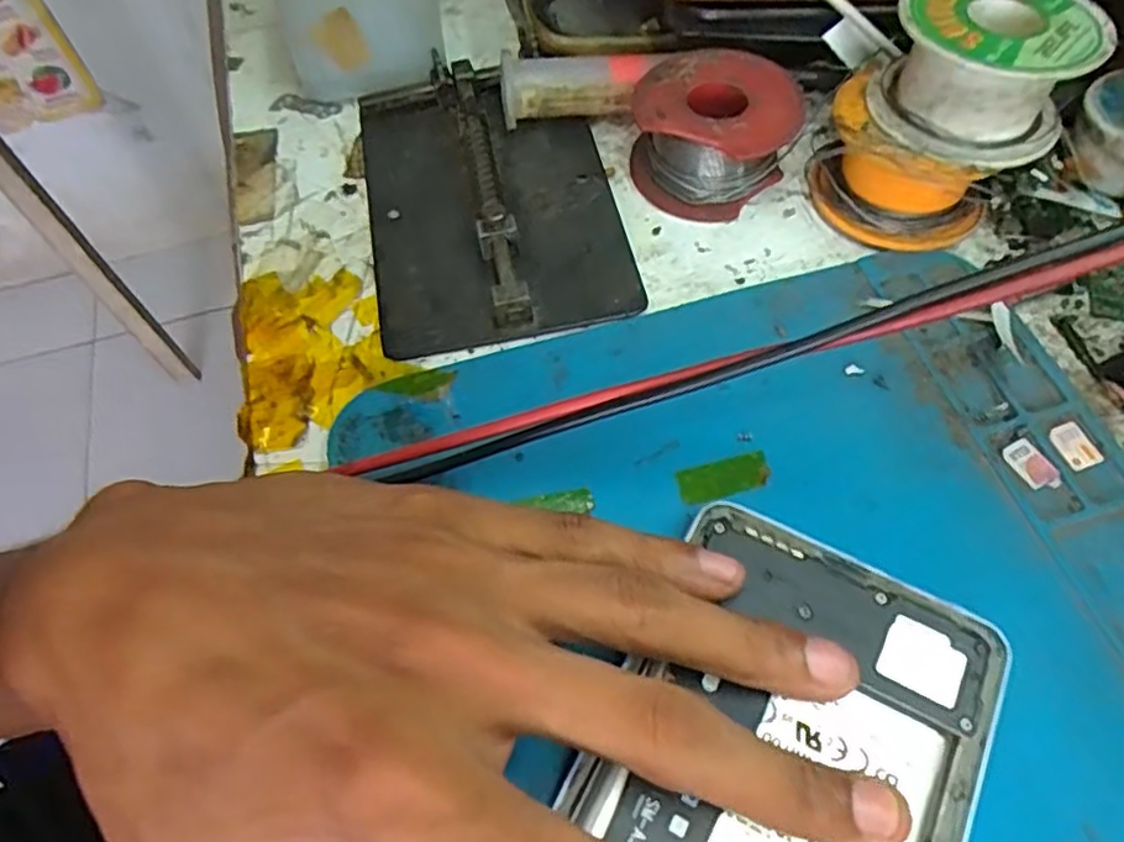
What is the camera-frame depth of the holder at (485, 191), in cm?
24.0
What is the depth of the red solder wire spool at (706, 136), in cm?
24.0
